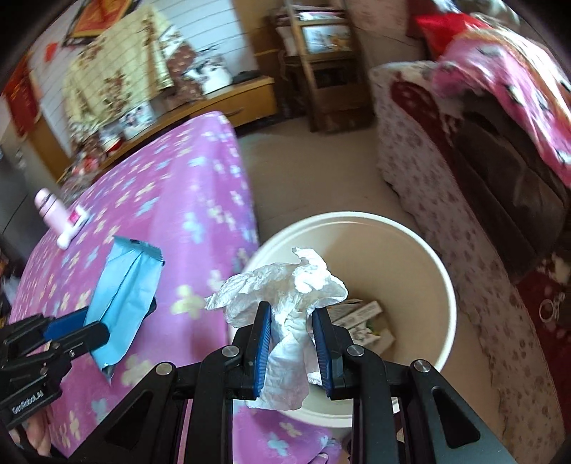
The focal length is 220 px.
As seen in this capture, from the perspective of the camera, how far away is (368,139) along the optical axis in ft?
3.40

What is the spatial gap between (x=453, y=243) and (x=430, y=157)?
218 millimetres

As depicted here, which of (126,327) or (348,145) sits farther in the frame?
(348,145)

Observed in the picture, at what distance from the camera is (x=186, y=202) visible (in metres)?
0.26

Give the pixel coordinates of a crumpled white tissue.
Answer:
[285,303]

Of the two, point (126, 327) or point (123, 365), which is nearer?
point (126, 327)

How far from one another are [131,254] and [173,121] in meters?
1.34

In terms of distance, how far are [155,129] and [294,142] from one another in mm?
882

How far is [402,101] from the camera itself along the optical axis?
1.211ft

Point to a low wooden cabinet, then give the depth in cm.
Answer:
[228, 100], 104.4 cm

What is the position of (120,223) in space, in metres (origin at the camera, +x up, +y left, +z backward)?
(0.051, 0.281, -0.290)

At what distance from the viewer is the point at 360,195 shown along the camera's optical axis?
80.4cm

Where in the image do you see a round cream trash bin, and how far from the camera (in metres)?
[439,271], 0.211 metres

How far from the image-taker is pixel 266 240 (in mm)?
786

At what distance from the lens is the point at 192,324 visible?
174mm

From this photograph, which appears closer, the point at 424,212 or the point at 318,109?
the point at 424,212

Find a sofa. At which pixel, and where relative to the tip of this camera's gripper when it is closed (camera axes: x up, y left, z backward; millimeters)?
(445,199), offset (164, -372, -282)

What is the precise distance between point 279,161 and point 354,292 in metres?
0.88

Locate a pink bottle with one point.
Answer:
[44,207]

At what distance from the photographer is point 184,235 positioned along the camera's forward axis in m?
0.23

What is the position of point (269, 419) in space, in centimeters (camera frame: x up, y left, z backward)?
(-23.0, 2.5, -24.2)

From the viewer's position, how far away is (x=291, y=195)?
89.8cm
